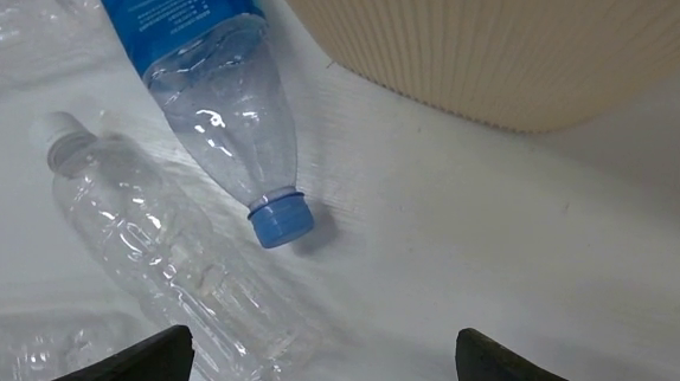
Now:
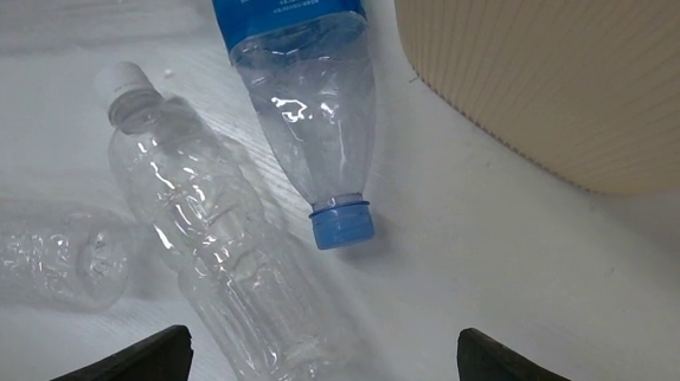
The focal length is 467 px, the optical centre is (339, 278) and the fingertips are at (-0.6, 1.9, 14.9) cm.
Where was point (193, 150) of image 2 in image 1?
[137, 181]
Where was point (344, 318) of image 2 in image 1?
[313, 311]
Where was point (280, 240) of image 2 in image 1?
[236, 249]
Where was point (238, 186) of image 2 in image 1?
[185, 205]
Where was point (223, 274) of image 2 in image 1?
[174, 290]
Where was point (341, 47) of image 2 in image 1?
[242, 50]
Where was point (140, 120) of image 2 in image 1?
[81, 163]
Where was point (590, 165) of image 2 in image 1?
[522, 107]
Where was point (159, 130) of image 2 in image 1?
[102, 169]
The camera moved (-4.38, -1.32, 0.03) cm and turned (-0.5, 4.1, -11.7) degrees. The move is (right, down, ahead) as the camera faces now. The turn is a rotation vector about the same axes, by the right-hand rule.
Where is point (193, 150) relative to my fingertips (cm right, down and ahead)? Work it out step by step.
In image 1: (137, 181)
Lens distortion: small
With the camera's turn undone = (137, 181) rotated by (0.5, -4.1, 11.7) degrees = (121, 130)
Parallax in x = 121 - 193 = -72 px
Pixels from centre = 121 - 339 = -218 px
Depth = (focal length × move right - pixels from centre × move ahead) / parallax = (467 × (-4.38) - (-218) × 0.03) / (-72) = (-2045.46 - (-6.54)) / (-72) = -2038.92 / (-72) = 28.3 cm
Right of the camera = (x - centre x) × depth / focal length = (193 - 339) × 28.3 / 467 = -8.8 cm
Down from the camera = (y - centre y) × depth / focal length = (150 - 278) × 28.3 / 467 = -7.8 cm
Offset = (right, down, depth) - fingertips = (-8.8, -7.8, 28.3) - (-0.6, 1.9, 14.9) = (-8.2, -9.7, 13.4) cm
Between the fingers? no
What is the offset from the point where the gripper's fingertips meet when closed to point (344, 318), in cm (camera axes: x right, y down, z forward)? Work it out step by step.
In image 1: (313, 311)
Lens distortion: small
With the camera's turn undone = (313, 311) rotated by (0.5, -4.1, 11.7) degrees = (274, 298)
Parallax in x = 274 - 344 = -70 px
Pixels from centre = 274 - 339 = -65 px
Depth = (focal length × move right - pixels from centre × move ahead) / parallax = (467 × (-4.38) - (-65) × 0.03) / (-70) = (-2045.46 - (-1.95)) / (-70) = -2043.51 / (-70) = 29.2 cm
Right of the camera = (x - centre x) × depth / focal length = (344 - 339) × 29.2 / 467 = 0.3 cm
Down from the camera = (y - centre y) × depth / focal length = (318 - 278) × 29.2 / 467 = 2.5 cm
Offset = (right, down, depth) - fingertips = (0.3, 2.5, 29.2) - (-0.6, 1.9, 14.9) = (0.9, 0.6, 14.3) cm
Between the fingers? no
